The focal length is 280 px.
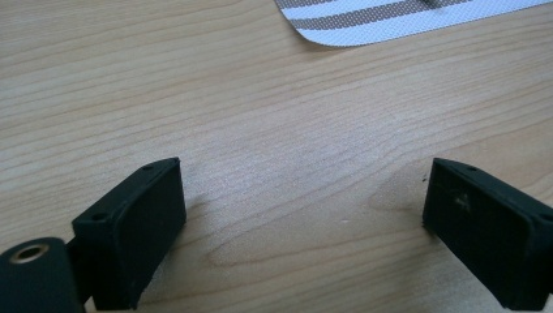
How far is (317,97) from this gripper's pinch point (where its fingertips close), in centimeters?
3.7

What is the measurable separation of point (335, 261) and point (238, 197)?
0.041m

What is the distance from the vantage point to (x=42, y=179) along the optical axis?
4.24 inches

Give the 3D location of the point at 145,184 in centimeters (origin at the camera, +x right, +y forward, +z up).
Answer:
(-3.3, 7.1, -0.7)

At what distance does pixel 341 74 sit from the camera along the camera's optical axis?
0.132m

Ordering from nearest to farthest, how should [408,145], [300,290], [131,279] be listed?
[131,279], [300,290], [408,145]

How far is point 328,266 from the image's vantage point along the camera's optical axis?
94mm

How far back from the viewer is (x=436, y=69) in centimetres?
13.4

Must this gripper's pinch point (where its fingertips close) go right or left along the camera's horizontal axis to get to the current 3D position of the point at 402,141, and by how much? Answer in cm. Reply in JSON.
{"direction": "right", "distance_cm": 4.2}

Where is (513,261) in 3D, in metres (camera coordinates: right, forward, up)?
(0.052, 0.061, -0.023)

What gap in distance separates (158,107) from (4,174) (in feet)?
0.204

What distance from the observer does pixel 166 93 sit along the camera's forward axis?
12.7cm

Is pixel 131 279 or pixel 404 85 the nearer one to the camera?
pixel 131 279

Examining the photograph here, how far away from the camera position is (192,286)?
0.091m

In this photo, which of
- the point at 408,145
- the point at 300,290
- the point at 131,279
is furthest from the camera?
the point at 408,145

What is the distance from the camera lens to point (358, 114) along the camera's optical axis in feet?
0.399

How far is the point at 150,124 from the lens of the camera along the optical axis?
0.119 m

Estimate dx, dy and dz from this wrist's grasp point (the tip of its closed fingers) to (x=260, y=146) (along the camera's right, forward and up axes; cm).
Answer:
(-1.6, 0.1, 1.2)

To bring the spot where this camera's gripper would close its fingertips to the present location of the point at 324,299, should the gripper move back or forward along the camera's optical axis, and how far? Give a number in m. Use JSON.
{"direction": "back", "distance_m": 0.025}

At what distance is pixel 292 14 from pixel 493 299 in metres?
0.147

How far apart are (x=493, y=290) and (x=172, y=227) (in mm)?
83

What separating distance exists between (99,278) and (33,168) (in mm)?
78

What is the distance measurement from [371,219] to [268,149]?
0.154 feet

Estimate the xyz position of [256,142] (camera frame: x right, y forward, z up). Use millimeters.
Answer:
(-8, 115, 6)

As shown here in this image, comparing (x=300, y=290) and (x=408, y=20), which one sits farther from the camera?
(x=408, y=20)

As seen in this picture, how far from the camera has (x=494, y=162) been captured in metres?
0.111

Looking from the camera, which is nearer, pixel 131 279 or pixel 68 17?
pixel 131 279
